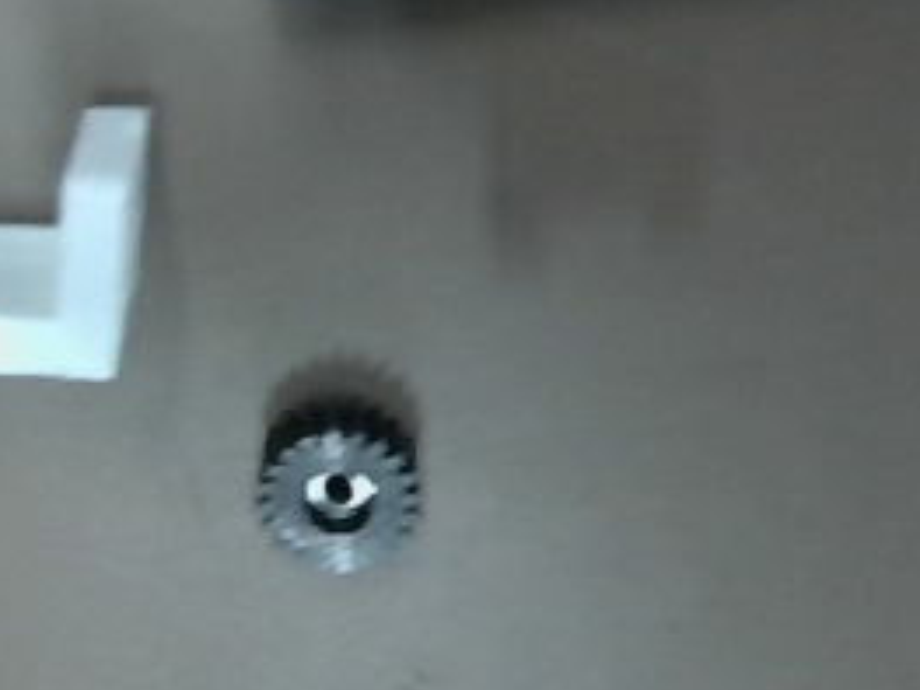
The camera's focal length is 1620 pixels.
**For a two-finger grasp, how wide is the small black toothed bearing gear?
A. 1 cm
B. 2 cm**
B. 2 cm

